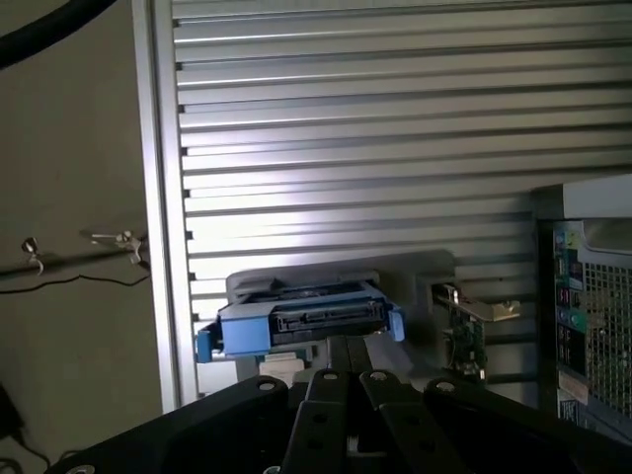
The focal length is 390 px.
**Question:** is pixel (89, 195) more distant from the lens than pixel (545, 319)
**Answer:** Yep.

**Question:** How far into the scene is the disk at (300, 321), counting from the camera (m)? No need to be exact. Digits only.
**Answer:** 0.2

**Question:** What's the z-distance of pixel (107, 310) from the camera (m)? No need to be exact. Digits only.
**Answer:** 1.3

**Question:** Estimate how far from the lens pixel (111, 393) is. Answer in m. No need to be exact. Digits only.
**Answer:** 1.3

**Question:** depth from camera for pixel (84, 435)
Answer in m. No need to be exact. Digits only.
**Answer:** 1.3

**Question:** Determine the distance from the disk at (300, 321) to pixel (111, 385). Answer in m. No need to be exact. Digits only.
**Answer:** 1.3

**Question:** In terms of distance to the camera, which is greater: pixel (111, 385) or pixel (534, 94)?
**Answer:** pixel (111, 385)

